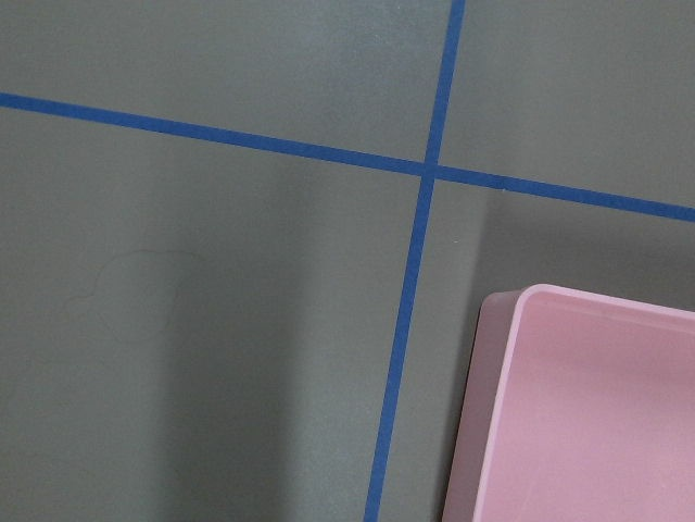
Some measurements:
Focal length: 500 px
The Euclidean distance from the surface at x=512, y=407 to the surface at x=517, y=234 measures 126 mm.
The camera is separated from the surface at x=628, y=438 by 368 mm.
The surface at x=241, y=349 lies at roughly 368 mm from the camera.
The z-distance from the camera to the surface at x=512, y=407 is 366 mm.
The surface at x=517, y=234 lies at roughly 368 mm from the camera.
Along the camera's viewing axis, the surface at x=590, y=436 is 368 mm out.
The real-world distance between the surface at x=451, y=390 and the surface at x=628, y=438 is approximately 135 mm.
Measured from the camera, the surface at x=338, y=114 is 368 mm away.
